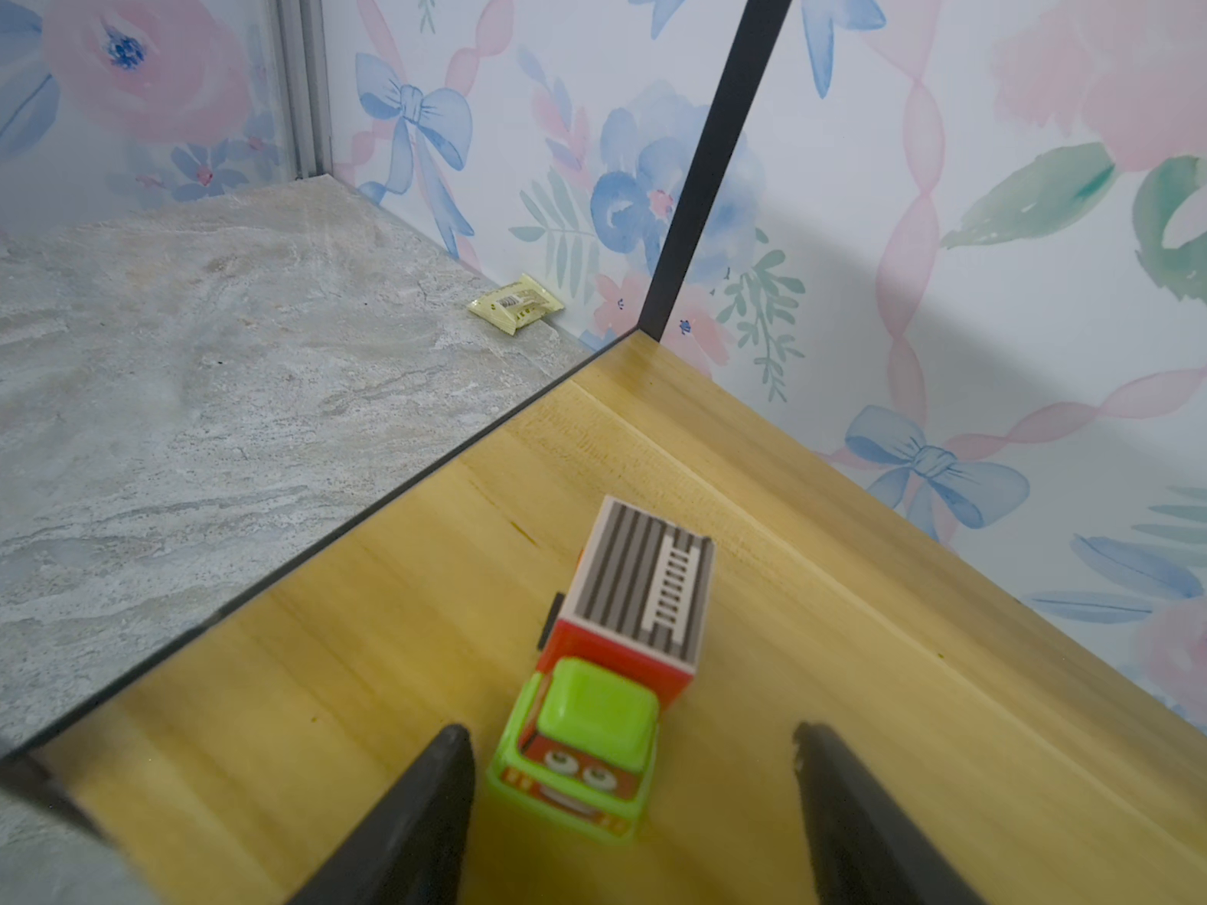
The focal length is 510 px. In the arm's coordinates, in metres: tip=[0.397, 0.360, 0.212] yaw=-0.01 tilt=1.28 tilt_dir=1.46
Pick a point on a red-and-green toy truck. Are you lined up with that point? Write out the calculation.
Red-and-green toy truck: pixel (621, 648)
Spot straight below the gripper: (629, 752)
Offset right in the picture ≈ -0.006 m
Offset up in the picture ≈ 0.010 m
Picture right, in the arm's axes = (cos(yaw), sin(yaw)) = (cos(-0.01), sin(-0.01)) = (1.000, -0.010)
Picture up, in the arm's axes = (-sin(yaw), cos(yaw)) = (0.010, 1.000)
Move = offset right · picture right + offset up · picture up = -0.006 · (1.000, -0.010) + 0.010 · (0.010, 1.000) = (-0.006, 0.010) m
Target = tip + move = (0.397, 0.360) + (-0.006, 0.010) = (0.391, 0.370) m
Length of the move = √((-0.006)² + 0.010²) = 0.012 m
Lined up (within 0.02 m)? 0.012 < 0.02, so yes
